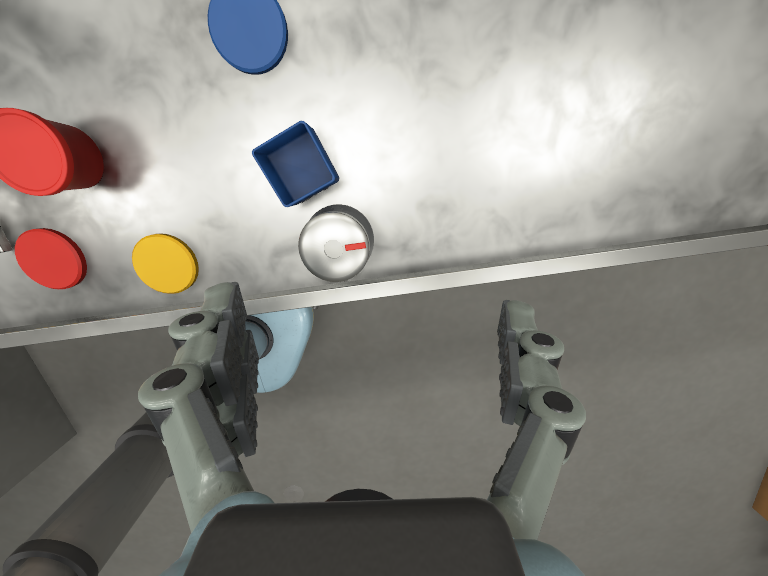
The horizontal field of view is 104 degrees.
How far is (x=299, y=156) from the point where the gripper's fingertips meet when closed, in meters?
0.34

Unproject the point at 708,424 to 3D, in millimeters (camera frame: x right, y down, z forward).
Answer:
(1804, 759, 1682)

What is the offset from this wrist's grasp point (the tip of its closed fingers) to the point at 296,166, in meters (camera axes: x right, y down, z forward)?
(-0.113, -0.178, 0.260)

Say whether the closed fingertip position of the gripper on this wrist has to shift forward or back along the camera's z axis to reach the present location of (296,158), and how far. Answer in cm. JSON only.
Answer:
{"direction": "forward", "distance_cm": 25.7}

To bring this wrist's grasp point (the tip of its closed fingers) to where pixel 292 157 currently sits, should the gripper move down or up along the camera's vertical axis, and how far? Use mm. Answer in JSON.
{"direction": "up", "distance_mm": 188}

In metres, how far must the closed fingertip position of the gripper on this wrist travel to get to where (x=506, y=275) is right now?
0.35

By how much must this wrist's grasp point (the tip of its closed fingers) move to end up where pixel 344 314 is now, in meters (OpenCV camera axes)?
(-0.181, 0.109, 1.275)

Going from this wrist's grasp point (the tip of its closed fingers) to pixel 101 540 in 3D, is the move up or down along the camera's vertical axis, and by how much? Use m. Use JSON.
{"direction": "down", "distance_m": 0.392}

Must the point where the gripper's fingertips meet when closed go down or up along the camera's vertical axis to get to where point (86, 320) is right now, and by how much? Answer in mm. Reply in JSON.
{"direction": "down", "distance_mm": 34}

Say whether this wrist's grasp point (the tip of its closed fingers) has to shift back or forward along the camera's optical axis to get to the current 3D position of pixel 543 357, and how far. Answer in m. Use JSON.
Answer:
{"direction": "back", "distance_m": 0.038}

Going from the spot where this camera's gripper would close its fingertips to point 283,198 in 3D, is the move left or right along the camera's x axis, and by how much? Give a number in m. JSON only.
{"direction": "left", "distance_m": 0.123}

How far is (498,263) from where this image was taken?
445mm

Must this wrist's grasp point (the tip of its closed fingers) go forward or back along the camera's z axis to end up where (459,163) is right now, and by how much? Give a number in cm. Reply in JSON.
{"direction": "forward", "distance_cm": 26.7}

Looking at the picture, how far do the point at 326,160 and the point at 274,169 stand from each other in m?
0.09

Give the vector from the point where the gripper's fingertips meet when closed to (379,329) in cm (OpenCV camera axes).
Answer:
(-1.7, 18.4, 130.5)

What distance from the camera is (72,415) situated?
158.2 centimetres

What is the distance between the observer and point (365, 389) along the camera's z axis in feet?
5.12

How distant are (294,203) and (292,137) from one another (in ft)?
0.28

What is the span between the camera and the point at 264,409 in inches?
62.67

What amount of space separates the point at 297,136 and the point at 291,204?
0.09 meters
